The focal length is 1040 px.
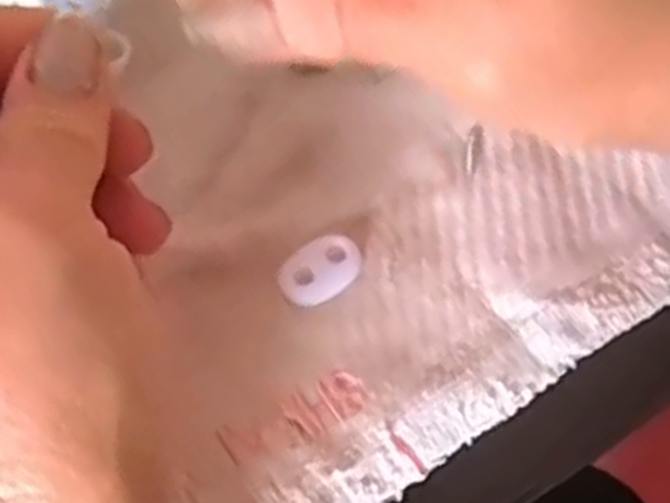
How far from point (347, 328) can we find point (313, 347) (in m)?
0.010

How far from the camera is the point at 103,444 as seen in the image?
0.594 ft

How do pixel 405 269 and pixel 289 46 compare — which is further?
pixel 405 269

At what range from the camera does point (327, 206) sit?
277 millimetres

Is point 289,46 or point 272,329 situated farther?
point 272,329

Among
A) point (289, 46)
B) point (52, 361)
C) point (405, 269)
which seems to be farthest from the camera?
point (405, 269)

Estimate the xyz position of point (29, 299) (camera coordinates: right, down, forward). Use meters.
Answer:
(-0.053, 0.008, 0.179)

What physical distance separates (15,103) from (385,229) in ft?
0.341

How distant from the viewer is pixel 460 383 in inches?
10.10

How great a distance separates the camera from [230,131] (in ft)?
0.972

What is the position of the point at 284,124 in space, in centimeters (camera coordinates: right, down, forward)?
(-1.4, -3.6, 29.7)

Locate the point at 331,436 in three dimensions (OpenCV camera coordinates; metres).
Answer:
(-0.001, 0.045, 0.252)

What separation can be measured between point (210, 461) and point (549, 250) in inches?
4.02

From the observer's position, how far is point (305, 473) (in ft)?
0.811

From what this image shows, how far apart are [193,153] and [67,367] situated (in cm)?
12.0

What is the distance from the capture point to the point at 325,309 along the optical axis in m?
0.267

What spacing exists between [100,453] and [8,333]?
0.026m

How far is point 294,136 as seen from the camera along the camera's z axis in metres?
0.294

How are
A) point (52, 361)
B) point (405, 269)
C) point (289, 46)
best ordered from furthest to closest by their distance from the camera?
point (405, 269)
point (289, 46)
point (52, 361)

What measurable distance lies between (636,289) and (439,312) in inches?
2.02

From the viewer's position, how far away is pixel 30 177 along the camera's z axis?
18.6 cm

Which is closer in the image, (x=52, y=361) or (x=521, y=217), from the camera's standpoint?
(x=52, y=361)

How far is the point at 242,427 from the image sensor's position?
0.254 metres
